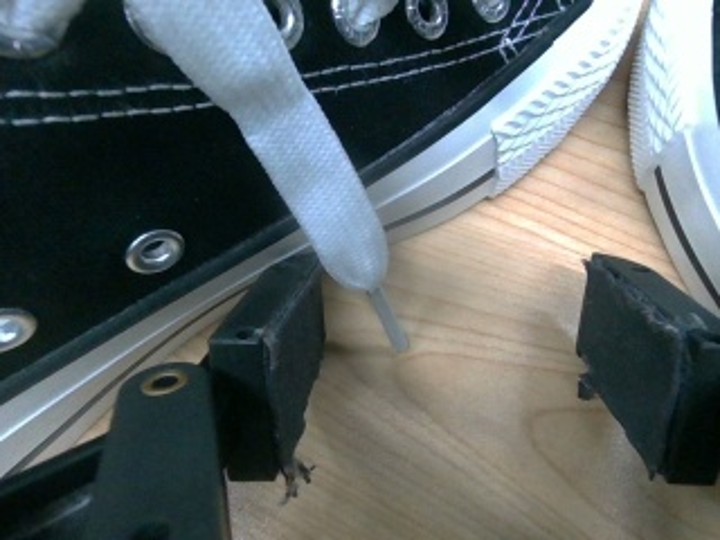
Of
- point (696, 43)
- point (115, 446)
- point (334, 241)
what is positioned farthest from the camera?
point (696, 43)

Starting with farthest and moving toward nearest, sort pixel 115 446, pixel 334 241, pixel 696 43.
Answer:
pixel 696 43 → pixel 334 241 → pixel 115 446

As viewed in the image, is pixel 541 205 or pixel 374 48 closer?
pixel 374 48

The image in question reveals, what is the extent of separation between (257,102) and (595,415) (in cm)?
8.8

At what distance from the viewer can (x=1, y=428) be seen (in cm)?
7.8

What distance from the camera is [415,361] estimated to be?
4.22 inches

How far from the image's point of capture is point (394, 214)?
0.351 feet

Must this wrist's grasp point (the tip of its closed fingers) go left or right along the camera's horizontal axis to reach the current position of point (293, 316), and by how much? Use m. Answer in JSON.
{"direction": "left", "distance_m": 0.029}

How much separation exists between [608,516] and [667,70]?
100 mm

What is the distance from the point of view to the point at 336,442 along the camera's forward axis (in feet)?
0.33

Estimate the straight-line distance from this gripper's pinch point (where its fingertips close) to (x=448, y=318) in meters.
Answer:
0.003

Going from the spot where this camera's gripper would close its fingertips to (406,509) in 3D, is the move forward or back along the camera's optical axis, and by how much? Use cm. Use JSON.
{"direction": "back", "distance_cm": 1.8}

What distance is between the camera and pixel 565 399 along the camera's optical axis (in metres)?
0.10

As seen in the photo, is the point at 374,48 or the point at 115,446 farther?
the point at 374,48

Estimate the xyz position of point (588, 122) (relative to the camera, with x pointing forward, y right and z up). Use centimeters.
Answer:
(13.9, 6.8, 4.4)

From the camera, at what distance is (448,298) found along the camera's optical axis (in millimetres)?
114

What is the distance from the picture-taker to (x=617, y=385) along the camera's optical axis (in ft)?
0.25

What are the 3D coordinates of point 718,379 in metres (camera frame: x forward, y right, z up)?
(0.060, 0.047, -0.014)

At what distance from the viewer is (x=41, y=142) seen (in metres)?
0.06

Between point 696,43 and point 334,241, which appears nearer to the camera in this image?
point 334,241

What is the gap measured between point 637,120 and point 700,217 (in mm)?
37

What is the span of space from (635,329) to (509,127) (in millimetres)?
56

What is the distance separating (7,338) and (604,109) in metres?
0.15

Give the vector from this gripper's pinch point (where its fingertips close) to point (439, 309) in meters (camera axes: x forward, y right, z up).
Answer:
(0.002, 0.000, -0.001)

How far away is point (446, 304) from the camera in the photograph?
113 millimetres

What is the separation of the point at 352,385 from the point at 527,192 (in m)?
0.07

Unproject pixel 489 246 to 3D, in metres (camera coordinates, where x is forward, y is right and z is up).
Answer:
(0.120, 0.033, 0.006)
